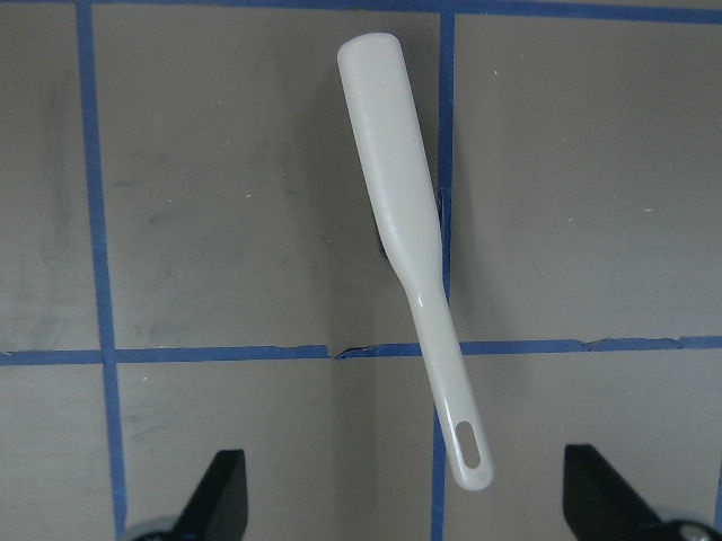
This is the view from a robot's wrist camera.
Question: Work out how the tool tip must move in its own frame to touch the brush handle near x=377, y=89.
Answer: Left 0.4 centimetres; up 15.1 centimetres; forward 16.0 centimetres

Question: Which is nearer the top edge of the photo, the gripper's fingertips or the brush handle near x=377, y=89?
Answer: The brush handle near x=377, y=89

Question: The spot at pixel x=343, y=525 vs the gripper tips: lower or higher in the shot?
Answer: Lower

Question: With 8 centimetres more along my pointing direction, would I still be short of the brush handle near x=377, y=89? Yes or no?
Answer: Yes

